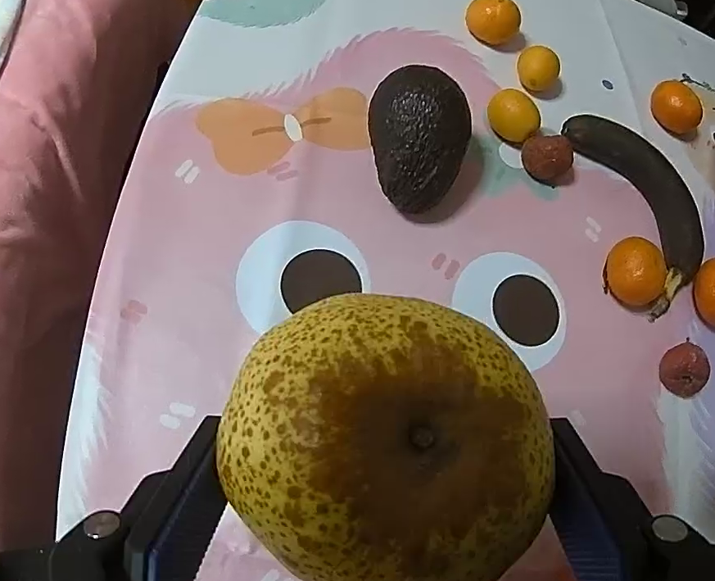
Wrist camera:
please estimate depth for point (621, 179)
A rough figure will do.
Its depth is about 31 cm.
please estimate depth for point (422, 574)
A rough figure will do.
Its depth is about 7 cm.
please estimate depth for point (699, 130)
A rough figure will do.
Its depth is about 35 cm.
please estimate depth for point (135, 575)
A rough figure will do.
Its depth is about 6 cm.
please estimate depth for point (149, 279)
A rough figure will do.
Its depth is about 25 cm.
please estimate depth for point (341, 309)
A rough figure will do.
Its depth is about 10 cm.
